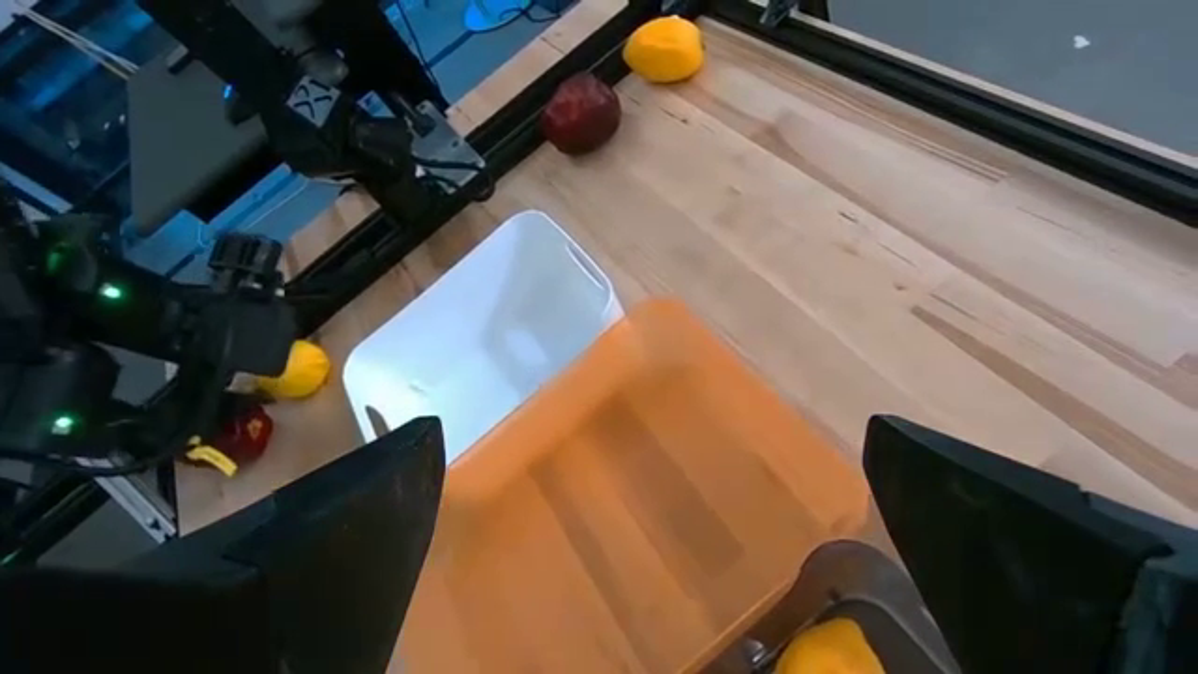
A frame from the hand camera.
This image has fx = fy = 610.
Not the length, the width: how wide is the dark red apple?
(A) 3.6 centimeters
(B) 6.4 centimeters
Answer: B
